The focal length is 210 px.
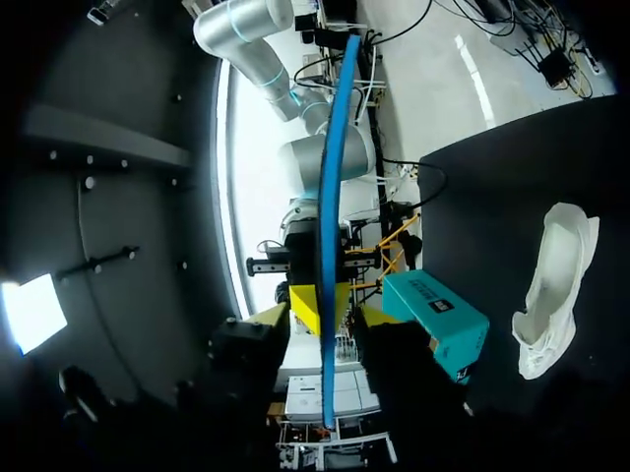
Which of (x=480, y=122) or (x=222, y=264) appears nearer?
(x=480, y=122)

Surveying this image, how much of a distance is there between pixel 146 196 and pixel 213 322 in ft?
7.831

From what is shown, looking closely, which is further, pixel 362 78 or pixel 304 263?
pixel 362 78

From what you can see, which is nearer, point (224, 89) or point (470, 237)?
point (470, 237)

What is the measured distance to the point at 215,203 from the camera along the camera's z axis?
2.741 metres

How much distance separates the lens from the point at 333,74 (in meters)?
2.348

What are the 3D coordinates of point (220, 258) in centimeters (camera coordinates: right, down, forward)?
(-156.6, 41.7, 298.9)

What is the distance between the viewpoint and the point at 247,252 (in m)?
3.286

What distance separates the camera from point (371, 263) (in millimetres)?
228

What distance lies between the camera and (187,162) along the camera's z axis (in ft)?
8.517

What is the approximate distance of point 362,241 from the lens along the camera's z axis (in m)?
3.298

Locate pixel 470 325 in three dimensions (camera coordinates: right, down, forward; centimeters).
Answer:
(32.6, 20.5, 32.7)

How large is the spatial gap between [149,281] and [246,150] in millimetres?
2425

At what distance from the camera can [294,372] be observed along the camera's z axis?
2909mm

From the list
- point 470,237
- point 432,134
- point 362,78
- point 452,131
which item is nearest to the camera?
point 470,237

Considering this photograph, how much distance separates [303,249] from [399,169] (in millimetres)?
2674

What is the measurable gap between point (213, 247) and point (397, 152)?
3.049 m

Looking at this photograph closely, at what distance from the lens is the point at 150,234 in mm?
2051

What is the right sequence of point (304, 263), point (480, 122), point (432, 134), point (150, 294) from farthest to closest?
1. point (150, 294)
2. point (432, 134)
3. point (480, 122)
4. point (304, 263)

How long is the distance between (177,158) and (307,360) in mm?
3938

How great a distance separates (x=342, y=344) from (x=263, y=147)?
11.928 feet

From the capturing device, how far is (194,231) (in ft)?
9.504

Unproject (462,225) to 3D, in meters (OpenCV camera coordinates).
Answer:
(0.368, -0.015, 0.444)
